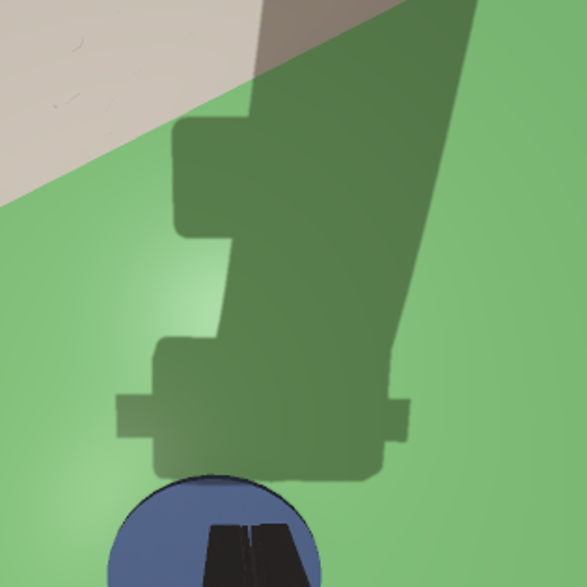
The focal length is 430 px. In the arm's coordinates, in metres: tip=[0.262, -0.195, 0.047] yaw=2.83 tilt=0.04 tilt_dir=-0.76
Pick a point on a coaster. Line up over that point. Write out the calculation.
Coaster: pixel (176, 552)
Going straight down, the gripper lands at: (242, 450)
Error right in the image ~ -0.030 m
Error up in the image ~ -0.048 m
Image right, in the arm's axes = (cos(yaw), sin(yaw)) = (cos(2.83), sin(2.83)) = (-0.952, 0.307)
Image up, in the arm's axes = (-sin(yaw), cos(yaw)) = (-0.307, -0.952)
Move = error right * image right + error up * image up = -0.030 * (-0.952, 0.307) + (-0.048) * (-0.307, -0.952) = (0.043, 0.036) m
New position = tip + move = (0.262, -0.195) + (0.043, 0.036) = (0.305, -0.159) m
Distance to move = sqrt(0.043**2 + 0.036**2) = 0.056 m
Lined up to begin with (within 0.02 m)? 0.056 >= 0.02, so no
